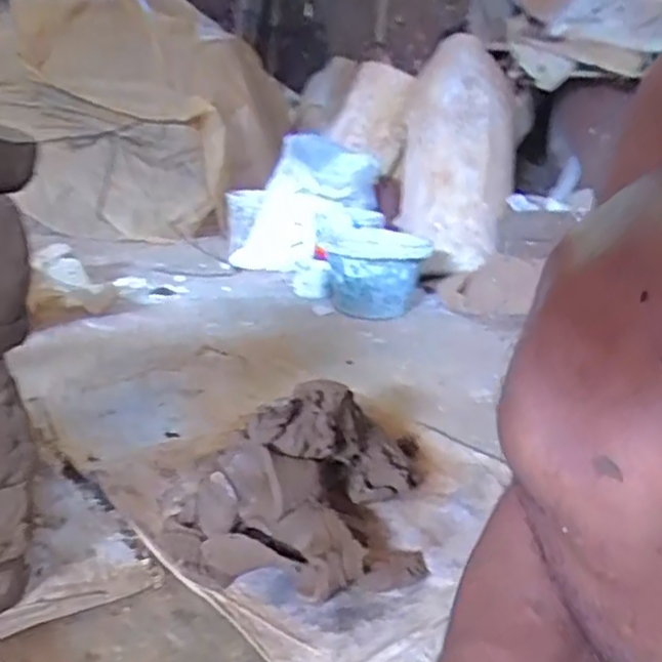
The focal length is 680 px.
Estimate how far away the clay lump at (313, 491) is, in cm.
73.2
